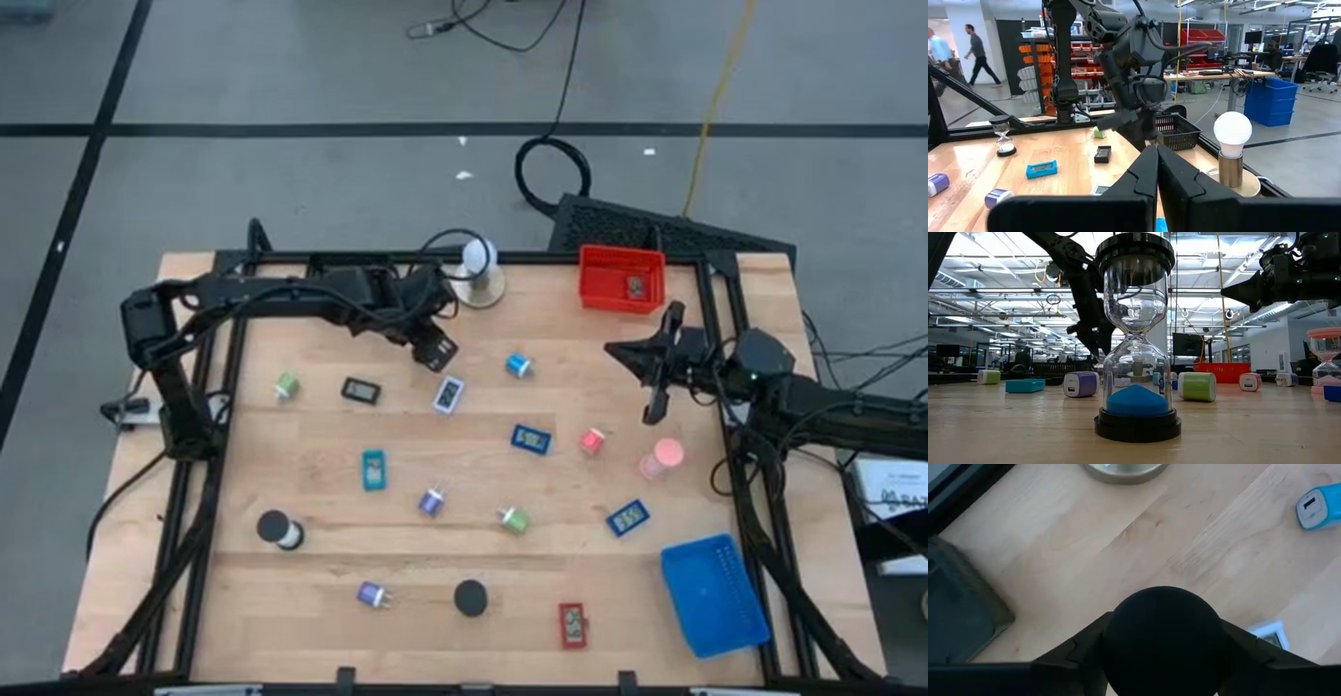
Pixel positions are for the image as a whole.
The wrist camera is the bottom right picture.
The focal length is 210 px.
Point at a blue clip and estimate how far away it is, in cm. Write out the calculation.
Location: (1318, 506)
Endpoints: (1316, 486), (1322, 528)
Apparent size = sqrt((1322 - 1316)^2 + (528 - 486)^2) = 42 px
Actual size: about 3.1 cm
Distance from the camera = focal length * actual size / apparent size = 210 * 3.1 / 42 = 15.5 cm
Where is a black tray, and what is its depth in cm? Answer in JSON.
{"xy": [954, 612], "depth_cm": 17.3}
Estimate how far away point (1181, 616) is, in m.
0.071
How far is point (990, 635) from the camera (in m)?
0.147
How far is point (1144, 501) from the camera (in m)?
0.180
